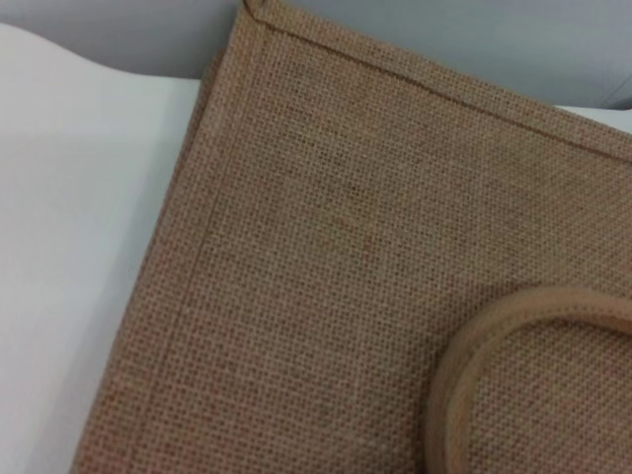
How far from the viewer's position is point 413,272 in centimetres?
28.5

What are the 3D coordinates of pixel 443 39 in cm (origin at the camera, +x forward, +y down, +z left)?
(34.8, -11.5, -7.7)

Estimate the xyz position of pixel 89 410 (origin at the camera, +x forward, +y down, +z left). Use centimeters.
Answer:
(23.3, 6.6, 8.4)

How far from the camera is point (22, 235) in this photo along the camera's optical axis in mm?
257

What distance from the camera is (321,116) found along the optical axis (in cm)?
30.5

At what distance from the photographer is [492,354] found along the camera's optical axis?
0.277 meters

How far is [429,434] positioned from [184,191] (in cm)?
14.9

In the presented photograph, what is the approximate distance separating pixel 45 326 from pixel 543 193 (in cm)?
25.2

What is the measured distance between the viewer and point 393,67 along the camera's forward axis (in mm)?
327

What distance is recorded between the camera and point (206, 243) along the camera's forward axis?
0.263 m

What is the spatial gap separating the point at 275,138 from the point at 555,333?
16.5cm

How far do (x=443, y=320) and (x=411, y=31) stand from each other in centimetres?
16.7

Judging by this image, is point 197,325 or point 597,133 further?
point 597,133

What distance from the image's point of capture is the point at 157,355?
238 millimetres

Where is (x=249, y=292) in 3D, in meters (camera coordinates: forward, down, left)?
(0.260, 0.023, 0.026)

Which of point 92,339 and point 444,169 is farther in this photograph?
point 444,169

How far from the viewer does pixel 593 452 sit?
10.75 inches

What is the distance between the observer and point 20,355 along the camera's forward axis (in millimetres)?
237

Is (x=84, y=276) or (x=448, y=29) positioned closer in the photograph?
(x=84, y=276)

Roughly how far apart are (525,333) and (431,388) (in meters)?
0.060

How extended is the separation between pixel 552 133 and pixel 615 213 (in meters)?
0.056
